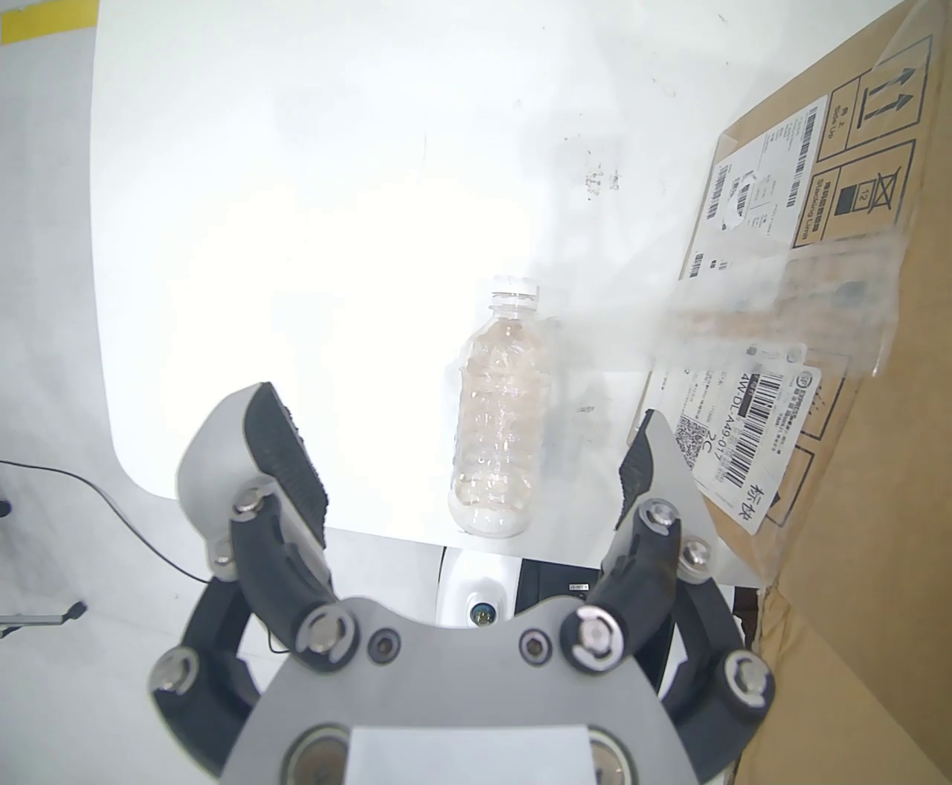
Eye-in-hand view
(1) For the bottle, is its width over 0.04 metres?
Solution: yes
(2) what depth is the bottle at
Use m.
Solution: 0.228 metres
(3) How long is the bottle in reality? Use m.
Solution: 0.191 metres
